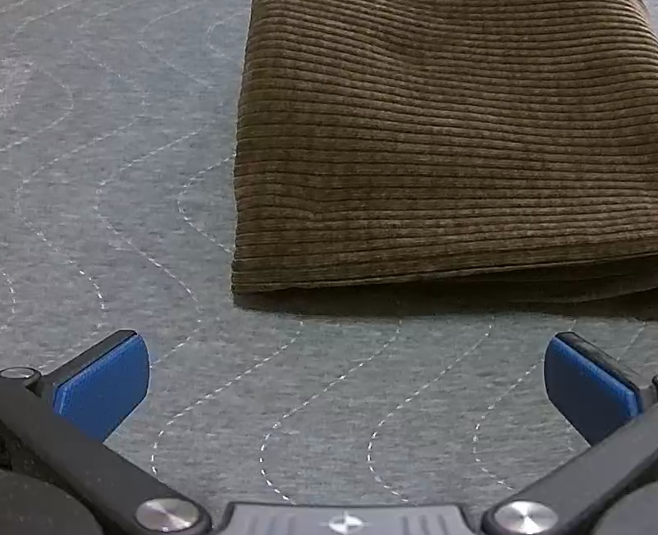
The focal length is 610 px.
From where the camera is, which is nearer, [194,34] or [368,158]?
[368,158]

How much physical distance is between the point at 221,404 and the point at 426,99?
0.197 meters

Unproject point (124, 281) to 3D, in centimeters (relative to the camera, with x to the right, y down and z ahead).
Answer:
(-11.2, 1.0, 32.2)

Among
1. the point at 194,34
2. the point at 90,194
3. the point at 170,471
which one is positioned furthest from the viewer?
the point at 194,34

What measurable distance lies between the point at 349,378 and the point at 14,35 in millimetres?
366

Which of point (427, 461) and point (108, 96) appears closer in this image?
point (427, 461)

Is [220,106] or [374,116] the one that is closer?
[374,116]

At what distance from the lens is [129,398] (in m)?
0.134

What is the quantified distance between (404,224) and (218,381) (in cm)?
12.2

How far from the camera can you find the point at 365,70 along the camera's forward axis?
1.069 ft

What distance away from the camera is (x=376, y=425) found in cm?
29.6

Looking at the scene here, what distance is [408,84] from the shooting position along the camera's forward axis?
331mm

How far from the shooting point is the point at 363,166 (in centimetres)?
30.6

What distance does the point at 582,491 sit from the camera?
0.068 m

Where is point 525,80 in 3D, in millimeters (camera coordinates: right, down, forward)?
(119, -111, 344)

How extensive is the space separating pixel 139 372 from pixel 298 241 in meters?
0.164

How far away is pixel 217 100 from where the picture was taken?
1.292 ft

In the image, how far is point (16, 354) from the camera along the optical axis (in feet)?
0.963

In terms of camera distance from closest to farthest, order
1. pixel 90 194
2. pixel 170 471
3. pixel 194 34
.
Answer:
1. pixel 170 471
2. pixel 90 194
3. pixel 194 34

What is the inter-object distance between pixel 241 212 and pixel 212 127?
0.333 feet

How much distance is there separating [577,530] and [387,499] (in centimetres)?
22.9

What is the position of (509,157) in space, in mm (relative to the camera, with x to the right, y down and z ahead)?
(98, -58, 318)

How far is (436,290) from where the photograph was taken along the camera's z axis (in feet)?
1.099
